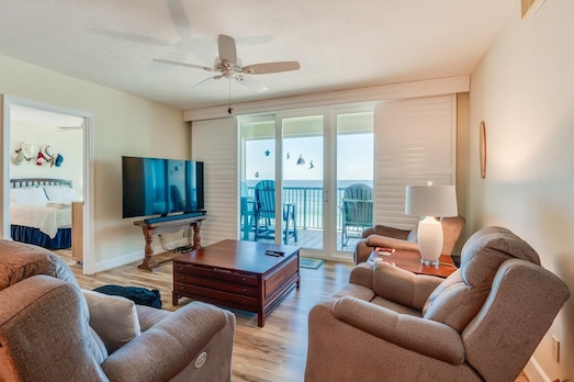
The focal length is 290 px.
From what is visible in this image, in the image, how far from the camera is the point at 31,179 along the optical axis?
5.68 meters

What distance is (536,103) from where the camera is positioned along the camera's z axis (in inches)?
74.4

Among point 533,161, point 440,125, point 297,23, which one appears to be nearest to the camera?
point 533,161

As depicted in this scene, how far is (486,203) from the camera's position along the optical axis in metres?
2.97

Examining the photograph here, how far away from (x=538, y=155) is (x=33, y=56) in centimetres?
429

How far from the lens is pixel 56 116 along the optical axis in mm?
5016

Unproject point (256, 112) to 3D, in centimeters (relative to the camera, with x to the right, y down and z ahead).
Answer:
(-51, -126, 462)

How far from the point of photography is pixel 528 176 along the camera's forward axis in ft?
6.56

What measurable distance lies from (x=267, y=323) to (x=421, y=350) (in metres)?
1.49

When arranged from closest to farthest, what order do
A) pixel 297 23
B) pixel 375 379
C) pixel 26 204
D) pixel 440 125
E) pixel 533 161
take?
pixel 375 379
pixel 533 161
pixel 297 23
pixel 440 125
pixel 26 204

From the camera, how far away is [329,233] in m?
4.44

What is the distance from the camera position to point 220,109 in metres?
4.80

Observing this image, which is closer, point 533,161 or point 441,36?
point 533,161

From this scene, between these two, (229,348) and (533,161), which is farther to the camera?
(533,161)

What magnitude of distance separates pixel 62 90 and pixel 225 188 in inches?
103

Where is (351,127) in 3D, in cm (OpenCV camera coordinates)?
(93, -93, 435)

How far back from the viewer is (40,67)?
3.00 metres

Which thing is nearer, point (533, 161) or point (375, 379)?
point (375, 379)

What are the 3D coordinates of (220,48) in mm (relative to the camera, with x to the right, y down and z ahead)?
(-531, -1114, 2231)

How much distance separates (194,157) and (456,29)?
13.6 feet

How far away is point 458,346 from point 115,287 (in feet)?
7.78

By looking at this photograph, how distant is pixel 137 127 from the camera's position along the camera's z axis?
4.23m

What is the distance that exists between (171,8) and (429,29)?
2063 millimetres
